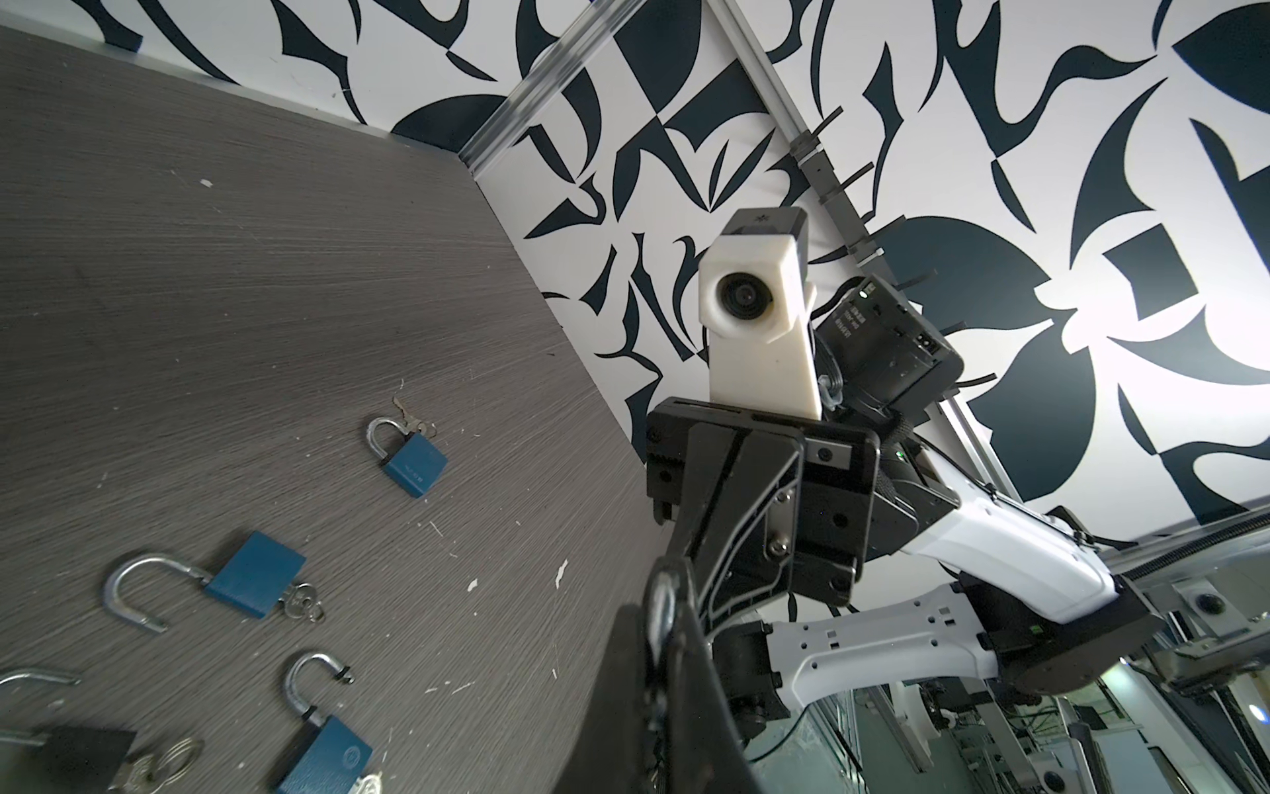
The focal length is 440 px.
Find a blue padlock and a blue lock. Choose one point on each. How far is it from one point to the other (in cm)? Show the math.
Blue padlock: pixel (417, 464), depth ~ 39.0 cm
Blue lock: pixel (253, 583), depth ~ 26.7 cm
Gap in the image plane ~ 5.6 cm
Depth gap = 39.0 - 26.7 = 12.3 cm
Total distance = sqrt(gap in the image plane**2 + depth gap**2) = sqrt(5.6**2 + 12.3**2) = 13.5 cm
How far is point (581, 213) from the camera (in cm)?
75.6
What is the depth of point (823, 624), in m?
0.446
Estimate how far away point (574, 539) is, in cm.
52.8
